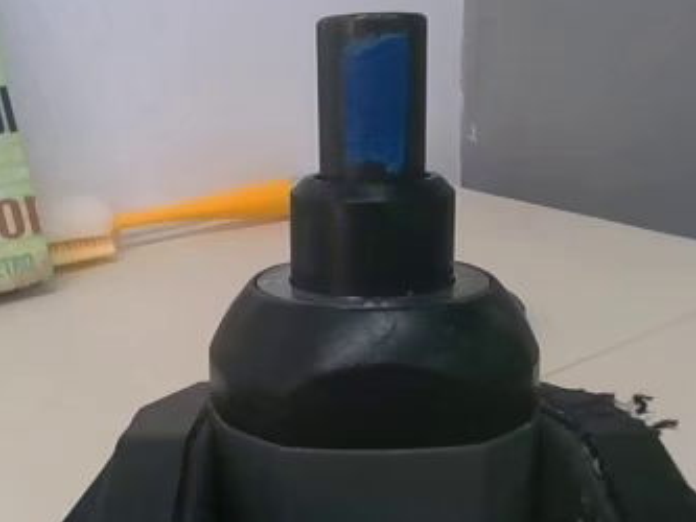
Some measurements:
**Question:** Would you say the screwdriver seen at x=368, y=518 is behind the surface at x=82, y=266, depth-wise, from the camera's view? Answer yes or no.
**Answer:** no

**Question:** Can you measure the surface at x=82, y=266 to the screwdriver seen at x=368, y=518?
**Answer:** around 22.8 in

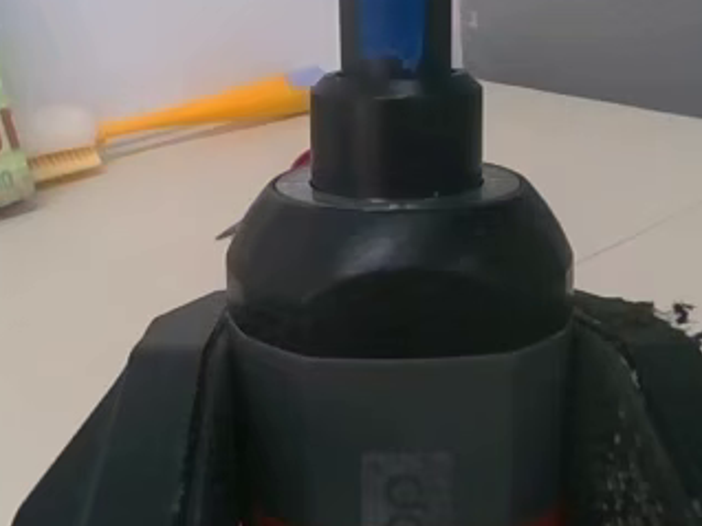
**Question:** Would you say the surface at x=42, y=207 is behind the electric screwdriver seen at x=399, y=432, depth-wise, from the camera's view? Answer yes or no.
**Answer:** yes

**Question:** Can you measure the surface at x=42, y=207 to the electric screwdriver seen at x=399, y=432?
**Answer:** around 21.2 in

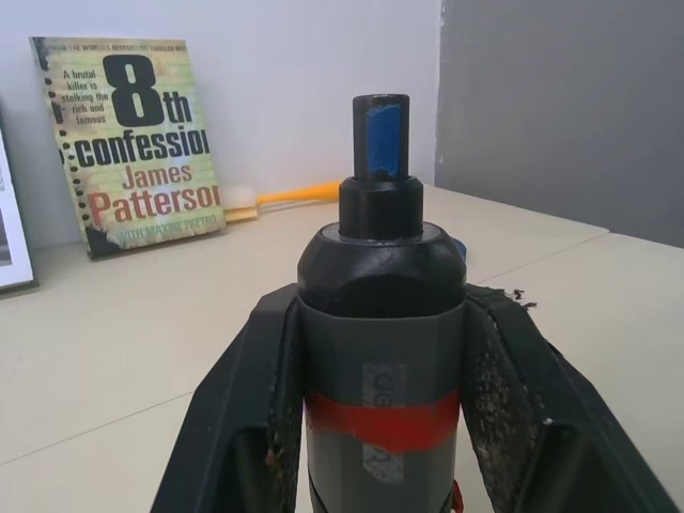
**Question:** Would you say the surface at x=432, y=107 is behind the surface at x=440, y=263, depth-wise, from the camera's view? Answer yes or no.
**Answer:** yes

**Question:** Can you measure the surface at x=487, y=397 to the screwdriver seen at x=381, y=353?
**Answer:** around 0.8 in

